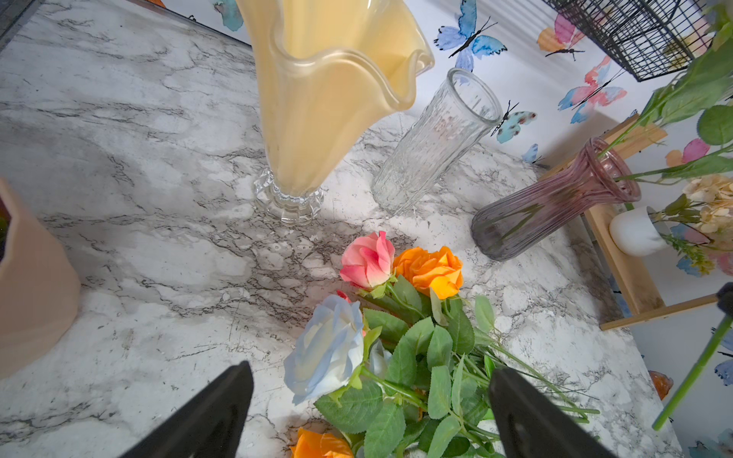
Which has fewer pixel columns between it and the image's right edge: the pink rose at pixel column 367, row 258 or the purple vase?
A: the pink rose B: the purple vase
B
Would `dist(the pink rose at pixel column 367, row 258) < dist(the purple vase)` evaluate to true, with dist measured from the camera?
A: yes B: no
A
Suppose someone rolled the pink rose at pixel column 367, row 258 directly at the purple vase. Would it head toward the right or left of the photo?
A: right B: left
A
